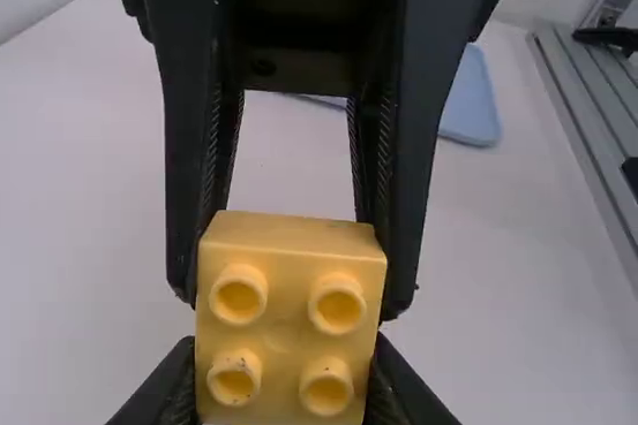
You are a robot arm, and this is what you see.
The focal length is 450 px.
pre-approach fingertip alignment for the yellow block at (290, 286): Right 0.1 centimetres; up 2.5 centimetres
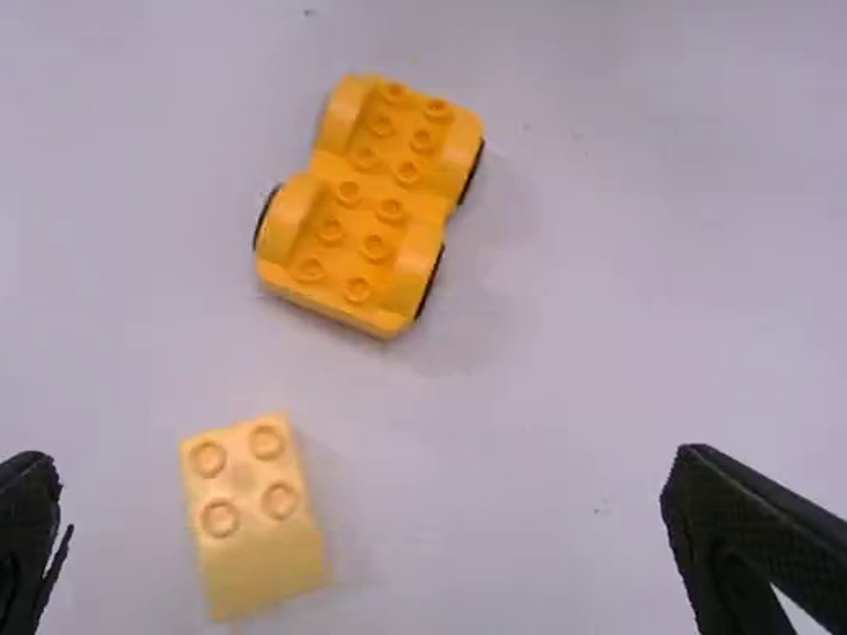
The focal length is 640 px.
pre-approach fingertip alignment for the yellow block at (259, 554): Left 2.8 centimetres; down 7.5 centimetres
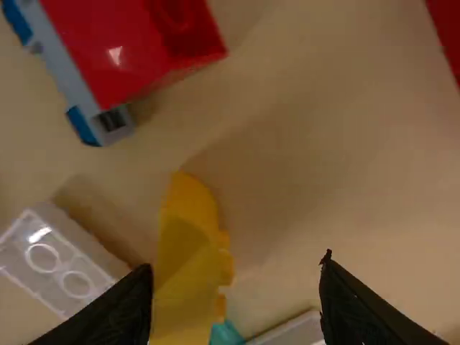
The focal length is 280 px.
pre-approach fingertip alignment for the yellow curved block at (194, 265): Left 1.3 centimetres; up 1.1 centimetres
